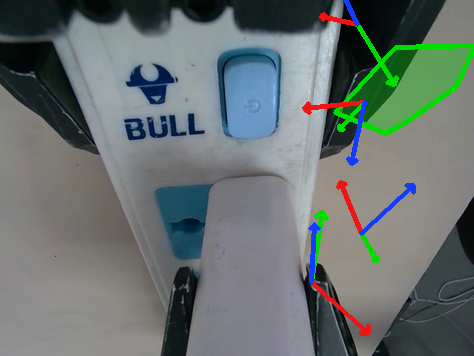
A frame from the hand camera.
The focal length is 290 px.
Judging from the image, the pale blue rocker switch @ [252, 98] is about 1.9 centimeters long.
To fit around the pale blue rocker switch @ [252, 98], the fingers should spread 1.2 centimeters.
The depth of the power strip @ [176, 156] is 7.6 centimeters.
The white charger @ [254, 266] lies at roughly 6.3 centimeters from the camera.
